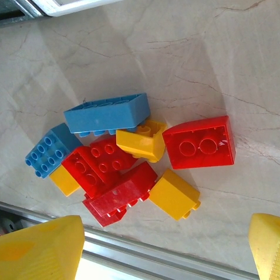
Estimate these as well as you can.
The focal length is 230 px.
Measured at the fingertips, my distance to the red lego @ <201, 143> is 3.4 inches.
